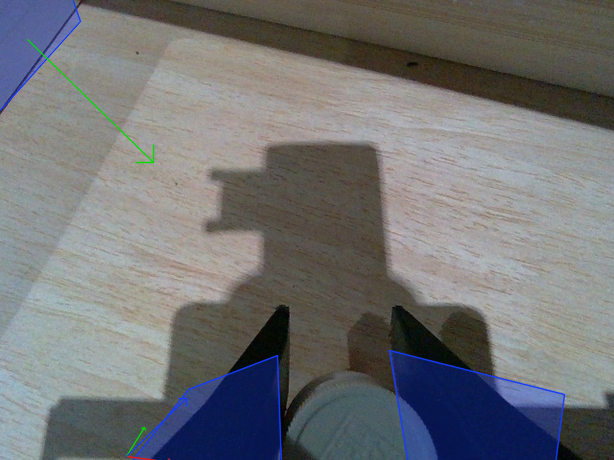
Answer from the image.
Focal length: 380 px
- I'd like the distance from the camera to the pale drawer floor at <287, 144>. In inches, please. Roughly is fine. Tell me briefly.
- Estimated at 6 inches.
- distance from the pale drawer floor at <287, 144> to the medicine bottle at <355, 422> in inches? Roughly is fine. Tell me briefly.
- Best guess: 4 inches.
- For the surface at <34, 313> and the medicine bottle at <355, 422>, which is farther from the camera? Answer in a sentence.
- I'd go with the surface at <34, 313>.
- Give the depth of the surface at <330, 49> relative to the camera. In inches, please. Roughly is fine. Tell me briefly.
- Roughly 6 inches.
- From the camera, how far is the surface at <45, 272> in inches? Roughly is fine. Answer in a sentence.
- Its depth is about 5 inches.
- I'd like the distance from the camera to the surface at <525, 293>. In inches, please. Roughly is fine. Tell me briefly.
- Roughly 5 inches.
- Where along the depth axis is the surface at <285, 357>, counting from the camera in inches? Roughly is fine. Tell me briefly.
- Around 3 inches.
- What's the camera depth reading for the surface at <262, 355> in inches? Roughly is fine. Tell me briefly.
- Close to 3 inches.
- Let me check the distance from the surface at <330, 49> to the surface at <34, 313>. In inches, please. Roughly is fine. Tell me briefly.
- About 6 inches.
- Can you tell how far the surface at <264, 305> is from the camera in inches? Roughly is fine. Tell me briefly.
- Approximately 5 inches.
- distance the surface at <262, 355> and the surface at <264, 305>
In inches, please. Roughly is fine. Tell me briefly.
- Looks like 2 inches.
